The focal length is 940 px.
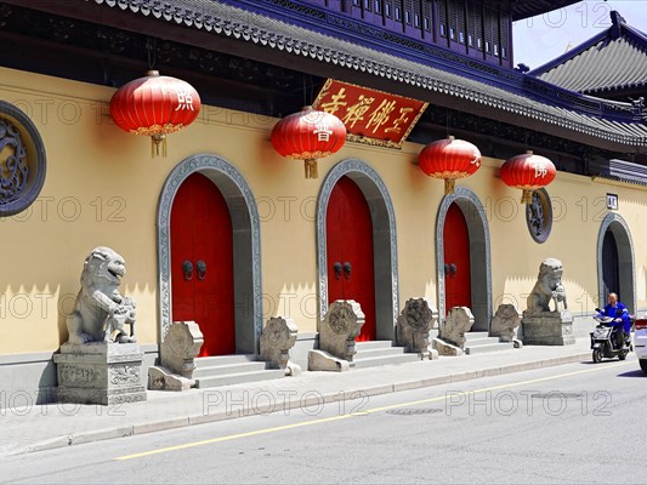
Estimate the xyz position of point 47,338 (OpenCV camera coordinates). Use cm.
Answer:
(-327, 114, 1111)

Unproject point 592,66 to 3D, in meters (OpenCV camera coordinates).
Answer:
(9.14, -5.99, 31.81)

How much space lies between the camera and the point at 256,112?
46.6 feet

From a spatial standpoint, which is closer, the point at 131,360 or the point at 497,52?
the point at 131,360

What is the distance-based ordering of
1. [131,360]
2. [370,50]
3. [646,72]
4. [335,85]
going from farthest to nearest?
[646,72] > [370,50] > [335,85] > [131,360]

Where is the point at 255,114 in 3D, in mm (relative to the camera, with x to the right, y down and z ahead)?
(-1027, -1934, 14162)

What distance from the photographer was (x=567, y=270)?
21.9 meters

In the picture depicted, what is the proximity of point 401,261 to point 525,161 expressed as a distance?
4.04 meters

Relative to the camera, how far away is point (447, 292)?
18.5 metres

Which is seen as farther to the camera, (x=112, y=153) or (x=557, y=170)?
(x=557, y=170)

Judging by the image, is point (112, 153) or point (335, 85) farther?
point (335, 85)

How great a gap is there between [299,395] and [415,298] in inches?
204

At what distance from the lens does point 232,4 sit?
15.5 metres

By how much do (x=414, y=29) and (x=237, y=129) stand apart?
7.41 m

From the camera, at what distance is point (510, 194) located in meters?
19.9

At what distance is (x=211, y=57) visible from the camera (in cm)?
1302

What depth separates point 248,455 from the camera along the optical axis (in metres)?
7.80

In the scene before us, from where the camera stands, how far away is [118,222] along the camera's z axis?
1201 centimetres

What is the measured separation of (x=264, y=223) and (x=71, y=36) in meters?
4.12

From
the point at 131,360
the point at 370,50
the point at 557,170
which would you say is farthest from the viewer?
the point at 557,170

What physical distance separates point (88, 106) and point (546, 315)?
36.5ft

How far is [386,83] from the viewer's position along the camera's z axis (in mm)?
14604

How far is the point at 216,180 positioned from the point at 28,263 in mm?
3542
